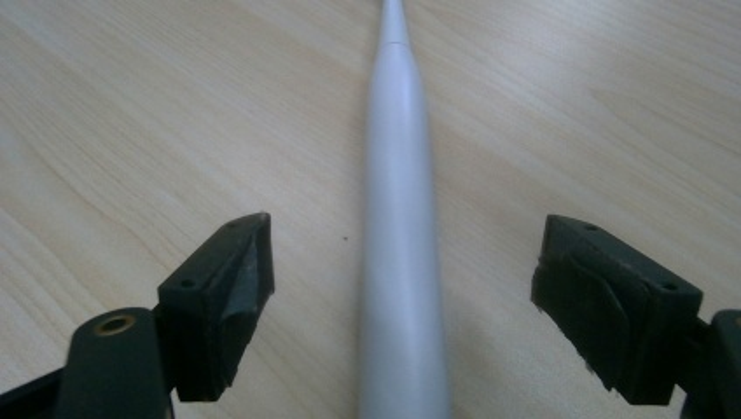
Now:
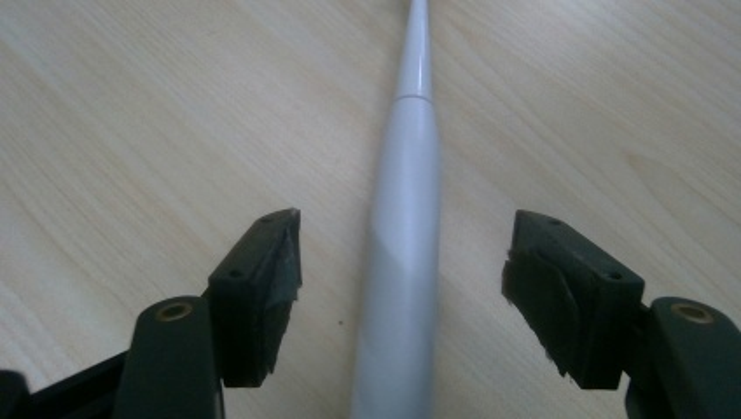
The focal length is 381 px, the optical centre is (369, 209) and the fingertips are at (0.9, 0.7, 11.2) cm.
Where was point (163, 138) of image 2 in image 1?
[174, 103]
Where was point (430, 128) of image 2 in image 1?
[411, 67]
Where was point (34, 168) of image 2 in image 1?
[55, 131]
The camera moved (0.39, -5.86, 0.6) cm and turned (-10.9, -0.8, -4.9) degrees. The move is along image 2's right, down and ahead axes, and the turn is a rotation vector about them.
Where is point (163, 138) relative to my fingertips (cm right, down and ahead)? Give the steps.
Match in image 1: (174, 103)
Lens distortion: small
Without the rotation = (174, 103) rotated by (10.9, 0.8, 4.9) degrees = (179, 3)
Shift in y = 3 − 138 = -135 px
Pixels from centre = 3 − 209 = -206 px
Depth = (focal length × move down − pixels from centre × move ahead) ÷ shift = (381 × (-5.86) − (-206) × 0.6) ÷ (-135) = (-2232.66 − (-123.6)) ÷ (-135) = -2109.06 ÷ (-135) = 15.6 cm
Right of the camera = (x − centre x) × depth ÷ focal length = (163 − 369) × 15.6 ÷ 381 = -8.4 cm
Down from the camera = (y − centre y) × depth ÷ focal length = (138 − 209) × 15.6 ÷ 381 = -2.9 cm
From the fingertips = (right, down, depth) − fingertips = (-8.4, -2.9, 15.6) − (0.9, 0.7, 11.2) = (-9.3, -3.6, 4.4) cm
Between the fingers? no
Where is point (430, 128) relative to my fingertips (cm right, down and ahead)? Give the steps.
Match in image 1: (411, 67)
Lens distortion: small
Without the rotation = (411, 67) rotated by (10.9, 0.8, 4.9) degrees = (437, -18)
Shift in y = -18 − 128 = -146 px
Pixels from centre = -18 − 209 = -227 px
Depth = (focal length × move down − pixels from centre × move ahead) ÷ shift = (381 × (-5.86) − (-227) × 0.6) ÷ (-146) = (-2232.66 − (-136.2)) ÷ (-146) = -2096.46 ÷ (-146) = 14.4 cm
Right of the camera = (x − centre x) × depth ÷ focal length = (430 − 369) × 14.4 ÷ 381 = 2.3 cm
Down from the camera = (y − centre y) × depth ÷ focal length = (128 − 209) × 14.4 ÷ 381 = -3.1 cm
From the fingertips = (right, down, depth) − fingertips = (2.3, -3.1, 14.4) − (0.9, 0.7, 11.2) = (1.4, -3.8, 3.2) cm
Between the fingers? no
